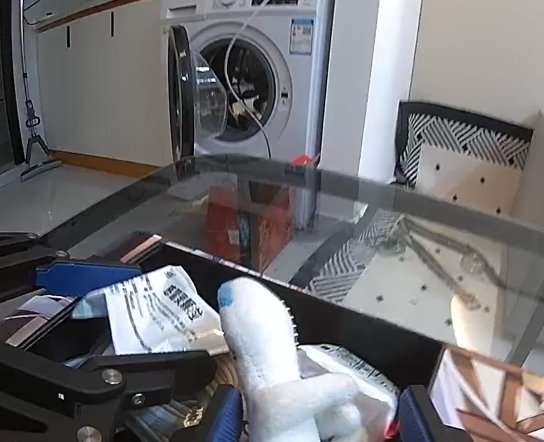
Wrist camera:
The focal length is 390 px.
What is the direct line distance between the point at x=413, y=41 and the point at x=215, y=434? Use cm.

154.4 cm.

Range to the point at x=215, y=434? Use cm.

8.5 cm.

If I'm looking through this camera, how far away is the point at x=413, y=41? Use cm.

131.9 cm.

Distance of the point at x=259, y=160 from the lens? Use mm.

613 mm.

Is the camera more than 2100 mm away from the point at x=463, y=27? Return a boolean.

False

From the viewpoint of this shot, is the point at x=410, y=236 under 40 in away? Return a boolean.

True

